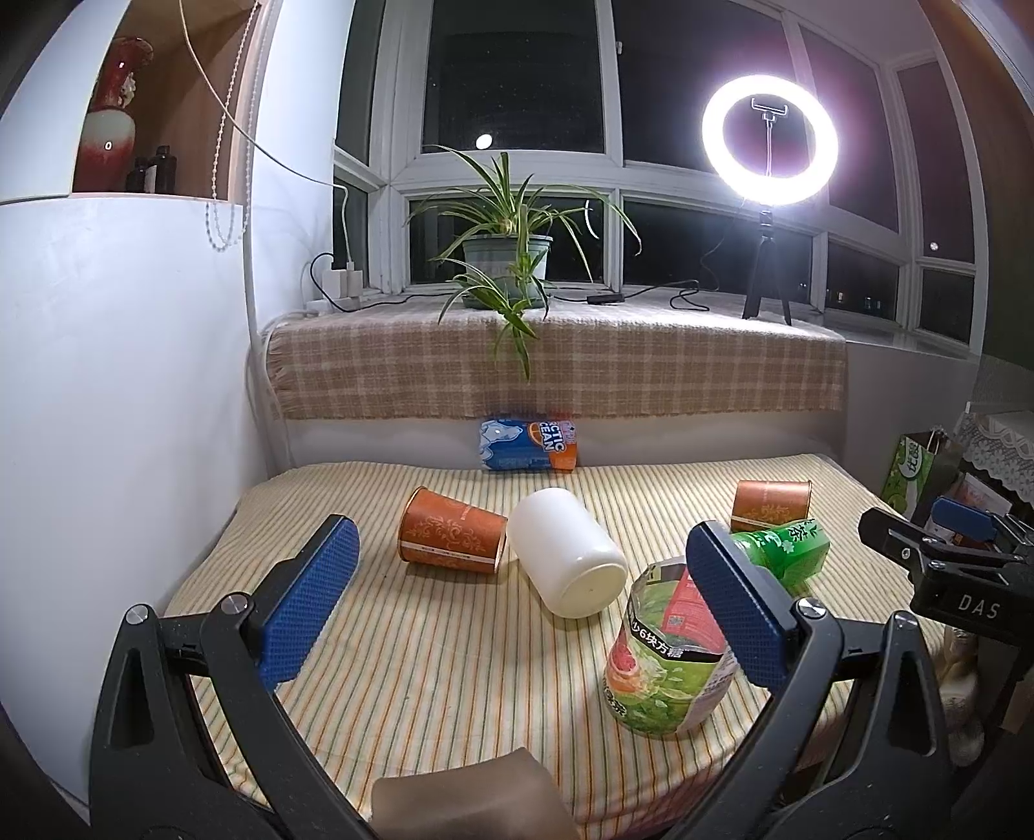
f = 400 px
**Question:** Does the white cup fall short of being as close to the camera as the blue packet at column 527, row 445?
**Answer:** No

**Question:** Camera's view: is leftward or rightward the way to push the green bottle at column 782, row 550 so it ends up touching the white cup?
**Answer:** Leftward

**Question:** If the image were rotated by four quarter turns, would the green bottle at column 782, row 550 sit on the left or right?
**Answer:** Right

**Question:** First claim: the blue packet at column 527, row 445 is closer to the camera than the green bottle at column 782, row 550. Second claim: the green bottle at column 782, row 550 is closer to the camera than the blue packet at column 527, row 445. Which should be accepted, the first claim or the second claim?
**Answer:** The second claim

